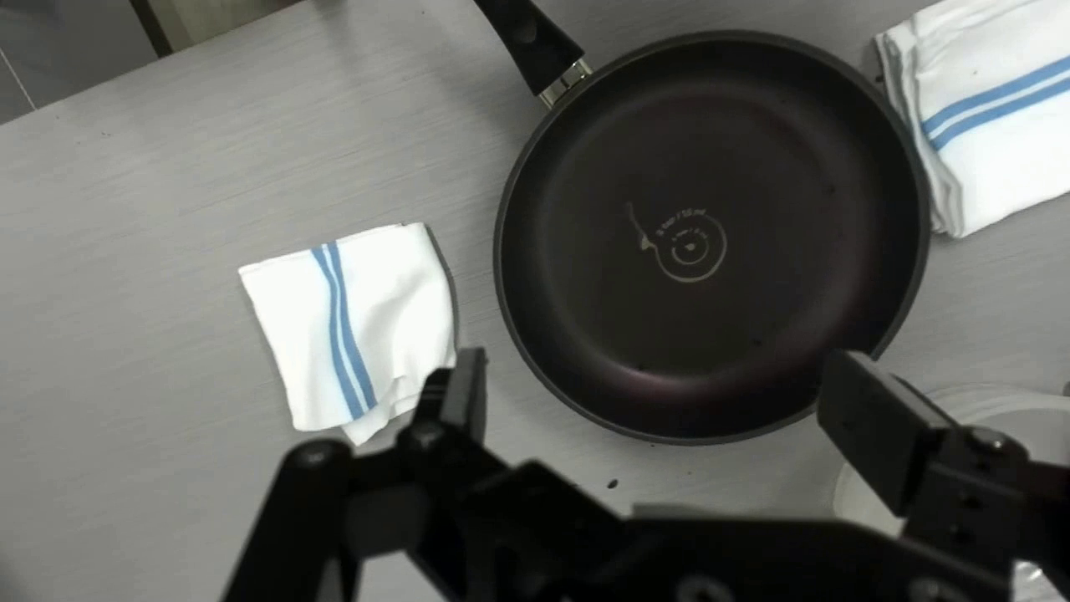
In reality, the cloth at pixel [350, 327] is 161 millimeters wide.
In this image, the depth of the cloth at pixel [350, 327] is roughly 476 millimeters.
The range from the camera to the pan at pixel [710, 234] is 475 millimeters.
